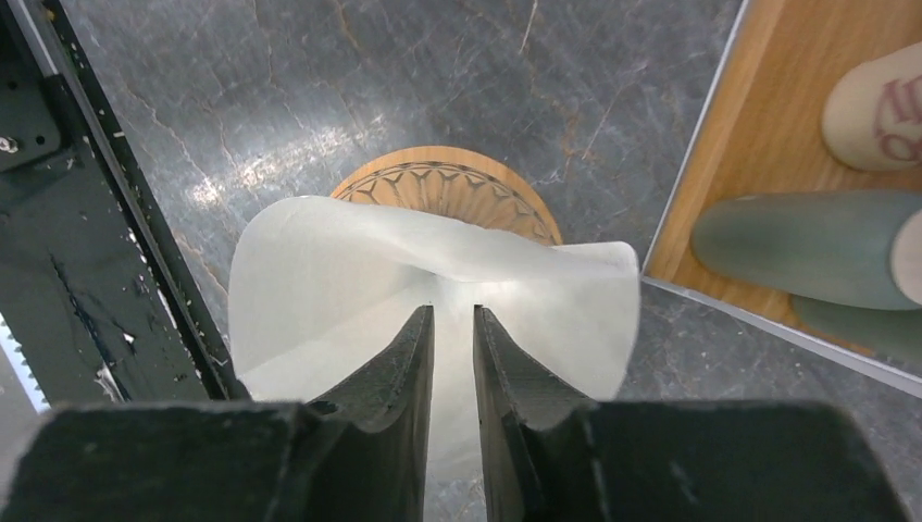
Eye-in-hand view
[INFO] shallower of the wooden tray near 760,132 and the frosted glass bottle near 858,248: the frosted glass bottle
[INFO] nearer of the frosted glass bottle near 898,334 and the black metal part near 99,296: the frosted glass bottle
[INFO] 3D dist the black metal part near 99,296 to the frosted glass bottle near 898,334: 53.0 centimeters
